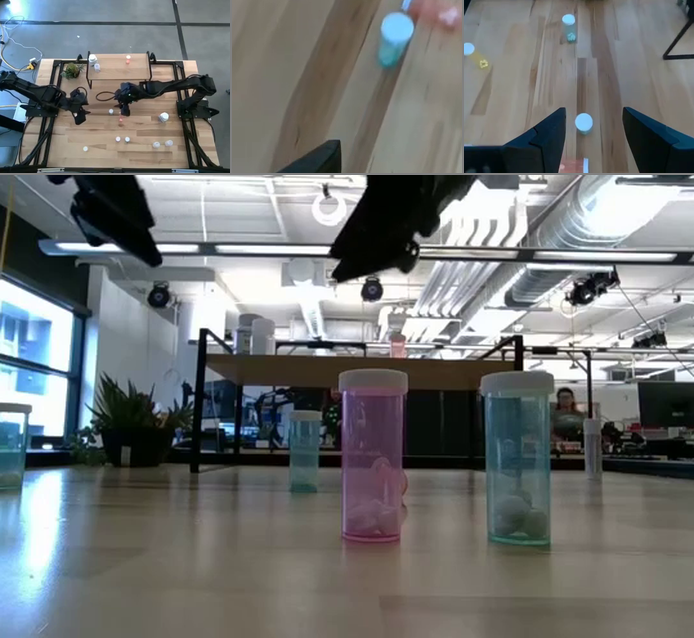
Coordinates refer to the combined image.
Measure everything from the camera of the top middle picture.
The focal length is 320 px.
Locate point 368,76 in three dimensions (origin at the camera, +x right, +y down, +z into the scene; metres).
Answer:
(0.022, -0.009, 0.314)

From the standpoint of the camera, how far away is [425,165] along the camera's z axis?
28.6cm

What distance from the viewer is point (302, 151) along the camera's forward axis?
0.955 feet

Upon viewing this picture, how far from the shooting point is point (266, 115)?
0.990ft

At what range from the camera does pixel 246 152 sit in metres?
0.29

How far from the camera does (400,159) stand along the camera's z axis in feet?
0.94

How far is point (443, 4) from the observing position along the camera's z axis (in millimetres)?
339

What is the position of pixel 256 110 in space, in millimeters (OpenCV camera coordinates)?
(-81, 22, 304)

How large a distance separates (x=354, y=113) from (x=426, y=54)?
0.10m

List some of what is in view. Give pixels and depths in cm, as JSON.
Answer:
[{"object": "pink-red bottle", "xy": [436, 9], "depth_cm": 33.7}, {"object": "teal bottle", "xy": [393, 37], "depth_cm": 26.0}]

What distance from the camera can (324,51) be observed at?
32.2cm

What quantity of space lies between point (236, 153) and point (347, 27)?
15.7 centimetres

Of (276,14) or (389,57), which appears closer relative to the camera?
(389,57)

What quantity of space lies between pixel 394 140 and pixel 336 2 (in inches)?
6.06

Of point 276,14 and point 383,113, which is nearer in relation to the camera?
point 383,113

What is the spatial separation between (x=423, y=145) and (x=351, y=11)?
0.15m

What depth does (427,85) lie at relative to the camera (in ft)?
1.02
